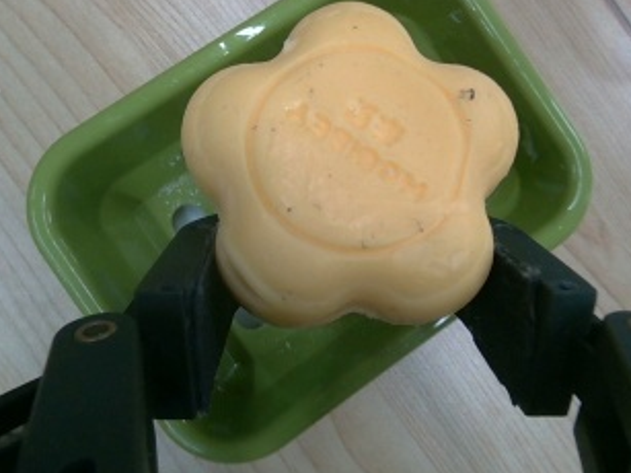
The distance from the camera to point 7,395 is 6 cm.
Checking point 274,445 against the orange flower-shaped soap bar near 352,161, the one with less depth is the orange flower-shaped soap bar near 352,161.
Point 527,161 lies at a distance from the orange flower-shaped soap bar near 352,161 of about 8 cm.
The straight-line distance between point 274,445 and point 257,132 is 7 cm.
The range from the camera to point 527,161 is 12 cm.
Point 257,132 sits 6 cm from the camera.
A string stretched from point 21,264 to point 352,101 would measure 12 cm.
